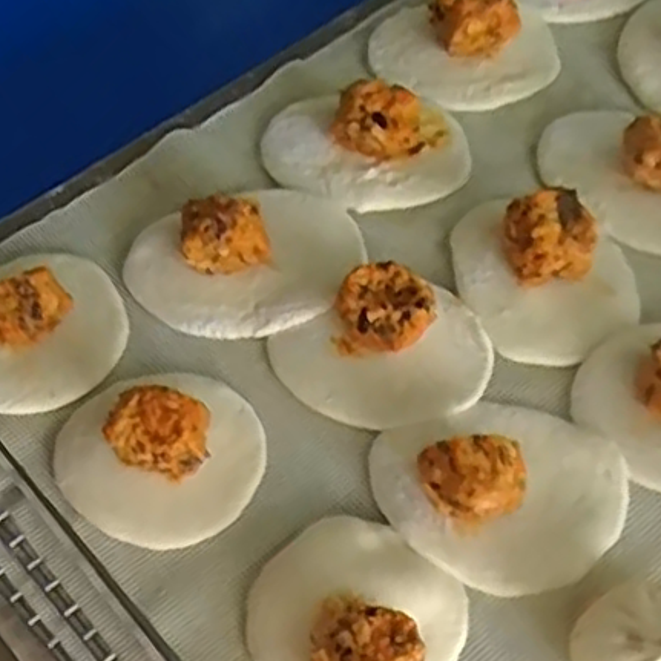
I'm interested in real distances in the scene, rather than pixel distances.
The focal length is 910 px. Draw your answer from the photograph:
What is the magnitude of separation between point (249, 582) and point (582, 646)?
0.436 ft

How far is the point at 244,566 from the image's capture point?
37.8 cm

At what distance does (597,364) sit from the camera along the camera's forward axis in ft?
1.45

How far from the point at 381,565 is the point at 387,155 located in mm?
219

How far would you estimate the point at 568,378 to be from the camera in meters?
0.44

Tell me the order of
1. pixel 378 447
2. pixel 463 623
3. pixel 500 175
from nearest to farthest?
1. pixel 463 623
2. pixel 378 447
3. pixel 500 175

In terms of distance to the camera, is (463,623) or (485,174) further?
(485,174)

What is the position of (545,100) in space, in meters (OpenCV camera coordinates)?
(0.114, -0.122, 0.536)

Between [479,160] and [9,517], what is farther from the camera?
[479,160]

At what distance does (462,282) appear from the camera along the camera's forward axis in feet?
1.51

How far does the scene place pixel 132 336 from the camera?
432mm

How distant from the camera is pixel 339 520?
0.39m

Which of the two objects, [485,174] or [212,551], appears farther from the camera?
[485,174]

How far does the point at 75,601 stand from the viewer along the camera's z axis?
0.38 metres

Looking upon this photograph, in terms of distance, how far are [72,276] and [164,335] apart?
53 millimetres

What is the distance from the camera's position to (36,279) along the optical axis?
1.322 feet

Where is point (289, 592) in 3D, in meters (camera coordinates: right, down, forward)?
(-0.017, 0.108, 0.365)

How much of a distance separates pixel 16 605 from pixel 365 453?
17.2 centimetres

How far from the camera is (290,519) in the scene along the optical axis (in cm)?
39.0

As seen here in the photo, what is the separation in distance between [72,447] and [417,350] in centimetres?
16.3

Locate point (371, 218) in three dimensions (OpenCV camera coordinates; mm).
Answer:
(20, -56, 486)

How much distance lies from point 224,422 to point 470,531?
11.7cm

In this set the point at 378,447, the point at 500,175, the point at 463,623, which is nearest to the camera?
the point at 463,623
